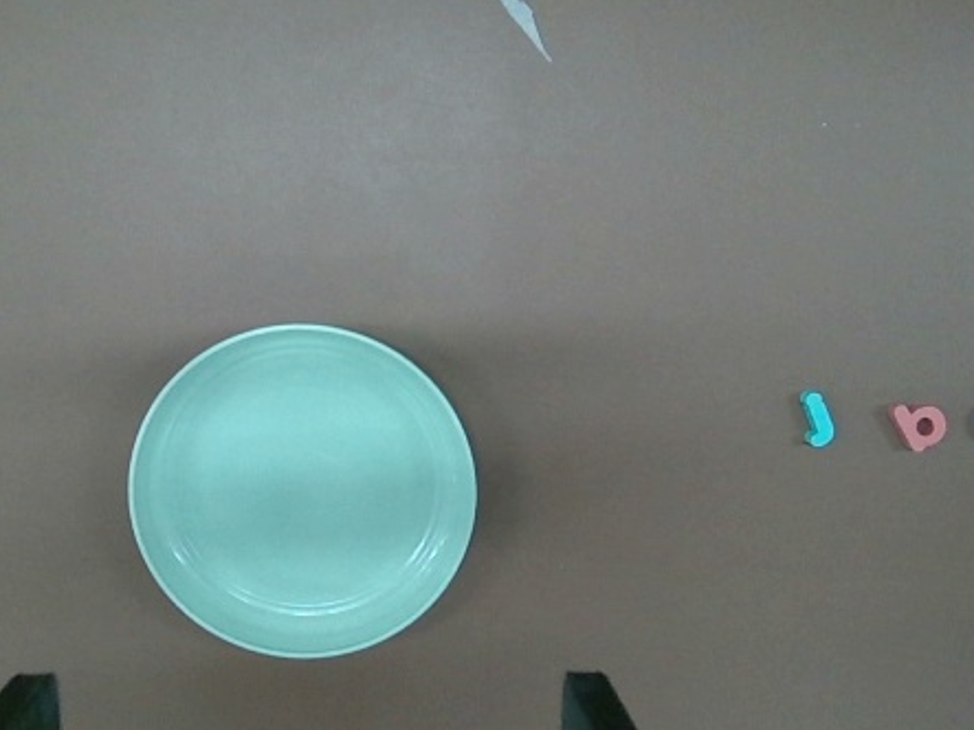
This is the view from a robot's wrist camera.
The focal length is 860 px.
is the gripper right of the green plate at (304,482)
Yes.
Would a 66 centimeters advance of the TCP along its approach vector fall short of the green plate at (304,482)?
No.
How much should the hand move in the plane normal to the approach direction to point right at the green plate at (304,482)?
Left 2.7 centimeters and down 3.4 centimeters.
